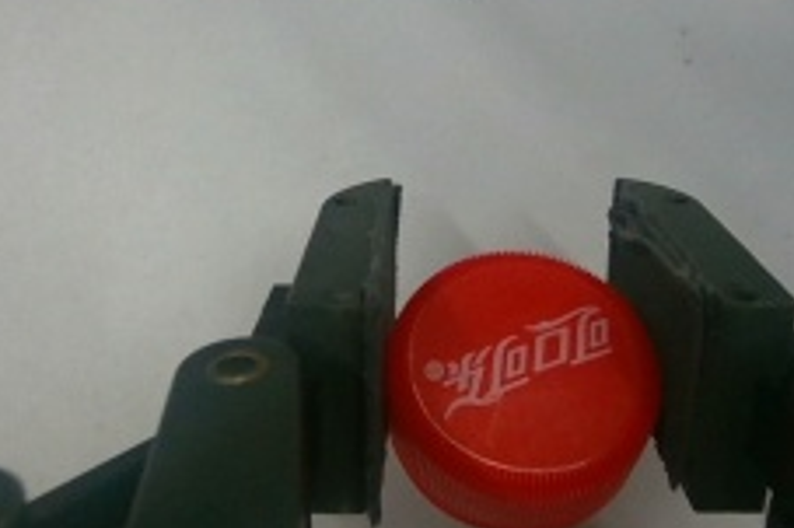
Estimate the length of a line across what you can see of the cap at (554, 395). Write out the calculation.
True span ≈ 2.8 cm
Edges: (390, 395), (659, 395)
Apparent span = 659 - 390 = 269 px
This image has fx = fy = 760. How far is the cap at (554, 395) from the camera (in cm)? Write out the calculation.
Depth = focal length · true span / apparent span = 760 · 2.8 / 269 = 7.9 cm
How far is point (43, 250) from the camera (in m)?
0.126
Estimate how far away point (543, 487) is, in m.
0.074
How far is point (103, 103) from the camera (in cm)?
13.6
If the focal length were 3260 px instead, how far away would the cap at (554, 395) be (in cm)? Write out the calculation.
Depth = focal length · true span / apparent span = 3260 · 2.8 / 269 = 33.9 cm
